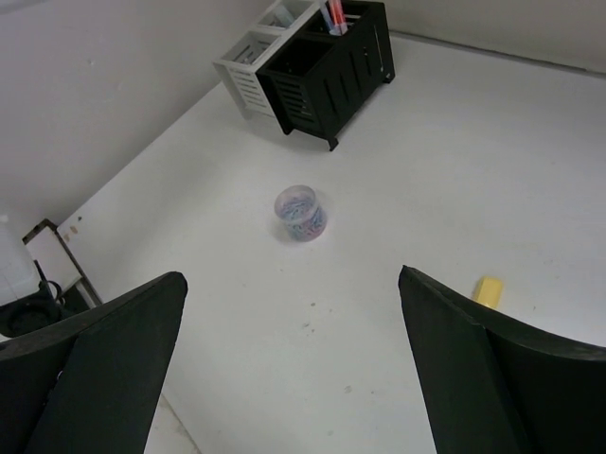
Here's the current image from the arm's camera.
<question>what's the forward distance to the yellow marker located at x=489, y=288 from the fingertips along the tool axis
Use cm. Just the number.</question>
<answer>12.1</answer>
<question>How much left-right adjustment before the fingers are lined up with the yellow marker located at x=489, y=288, in cm?</question>
<answer>right 20.0</answer>
